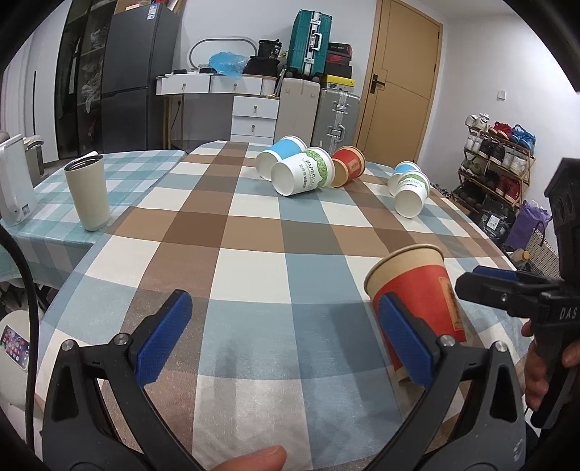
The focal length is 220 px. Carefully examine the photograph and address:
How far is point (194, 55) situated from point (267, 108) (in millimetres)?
1226

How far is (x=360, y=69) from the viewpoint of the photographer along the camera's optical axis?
86.33 inches

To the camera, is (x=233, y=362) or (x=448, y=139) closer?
(x=233, y=362)

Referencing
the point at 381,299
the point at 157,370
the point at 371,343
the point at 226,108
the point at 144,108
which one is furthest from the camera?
the point at 226,108

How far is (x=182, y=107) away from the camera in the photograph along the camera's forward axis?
7.230 ft

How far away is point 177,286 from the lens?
187mm

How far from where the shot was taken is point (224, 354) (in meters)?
0.141

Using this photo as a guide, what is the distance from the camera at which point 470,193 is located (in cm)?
177.3

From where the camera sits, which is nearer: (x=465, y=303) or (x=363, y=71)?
(x=465, y=303)

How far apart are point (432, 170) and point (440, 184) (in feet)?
0.962

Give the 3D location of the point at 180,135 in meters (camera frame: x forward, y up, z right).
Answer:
(2.391, 1.216, -1.297)

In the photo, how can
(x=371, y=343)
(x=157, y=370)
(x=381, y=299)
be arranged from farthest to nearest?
(x=371, y=343), (x=381, y=299), (x=157, y=370)

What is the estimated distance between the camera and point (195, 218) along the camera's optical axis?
0.284 metres

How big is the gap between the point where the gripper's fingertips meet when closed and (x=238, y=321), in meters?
0.065

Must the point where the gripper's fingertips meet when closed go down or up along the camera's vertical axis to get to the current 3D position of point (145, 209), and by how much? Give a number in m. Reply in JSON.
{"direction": "up", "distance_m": 0.069}

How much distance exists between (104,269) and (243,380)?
18.2cm

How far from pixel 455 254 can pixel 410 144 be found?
125.86 inches

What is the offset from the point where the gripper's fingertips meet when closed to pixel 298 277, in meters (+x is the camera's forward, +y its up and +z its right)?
(0.092, -0.011, 0.015)

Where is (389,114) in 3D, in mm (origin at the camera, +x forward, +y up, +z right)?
(2519, 1620, 1438)

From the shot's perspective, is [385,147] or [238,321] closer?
[238,321]

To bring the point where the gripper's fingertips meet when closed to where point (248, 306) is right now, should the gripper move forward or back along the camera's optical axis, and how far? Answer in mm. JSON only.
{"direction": "forward", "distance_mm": 53}

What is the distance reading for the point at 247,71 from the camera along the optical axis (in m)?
1.730

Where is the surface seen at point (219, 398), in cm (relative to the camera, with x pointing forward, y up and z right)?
(11.2, -10.8, -4.3)

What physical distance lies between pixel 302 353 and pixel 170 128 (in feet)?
9.462

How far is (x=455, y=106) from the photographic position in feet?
6.632

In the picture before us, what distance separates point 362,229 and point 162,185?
349mm

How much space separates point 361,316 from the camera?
189 mm
